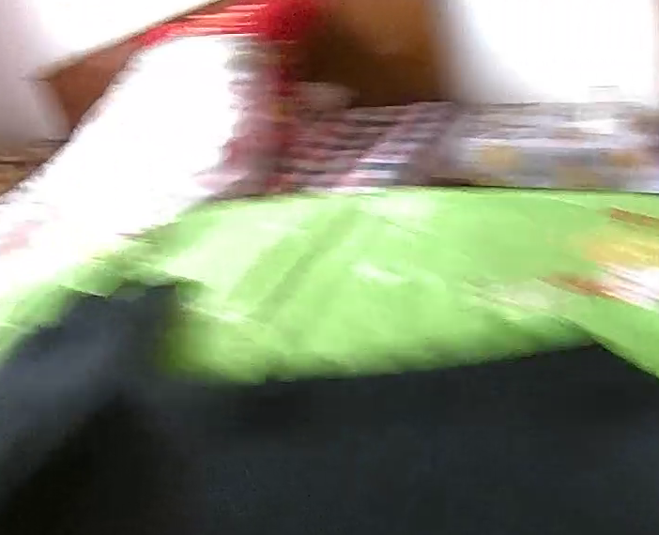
Of pixel <162, 242> and the pants seen at <483, 494>, the one nearer the lens is the pants seen at <483, 494>.
Pixel <53, 186> has a depth from the camera of 1587 mm.
In this image, the depth of pixel <341, 467> is roughly 265 mm.
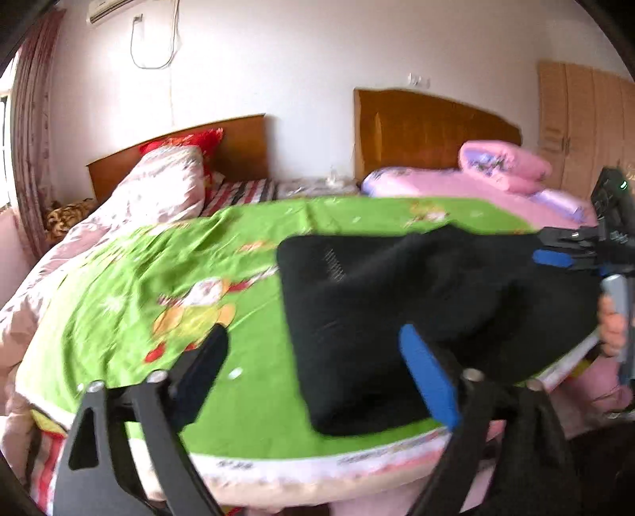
Of the green cartoon-print sheet seen at <159, 278> and the floral quilt seen at <151, 187>, the one nearer the lens is the green cartoon-print sheet.
Pixel <328, 225> has a depth from the camera of 485 mm.
In this image, the depth of pixel <152, 103> is roughly 1184 mm.
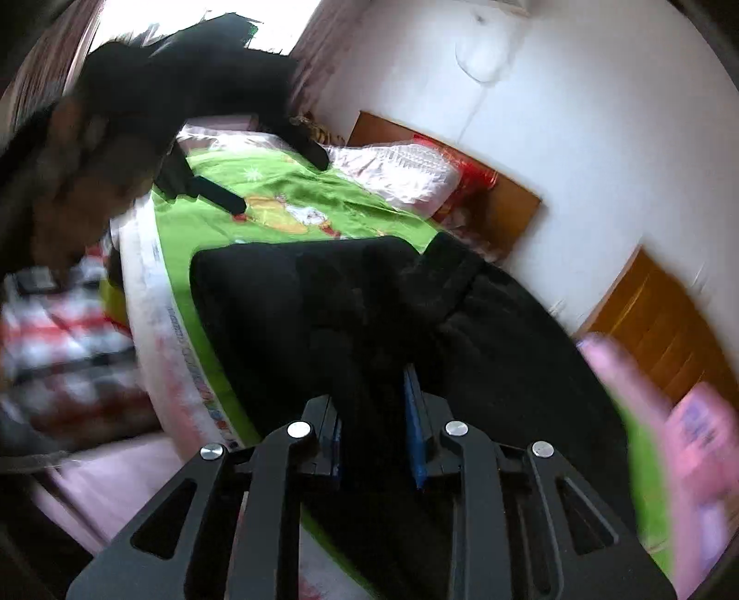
Of the green sheet seen at <277, 194> and pixel <560, 209>, the one nearer the lens is the green sheet seen at <277, 194>.
Pixel <148, 264> has a depth from the camera of 235 mm.
In this image, the depth of the brown headboard seen at <503, 203> is roughly 1498 mm.
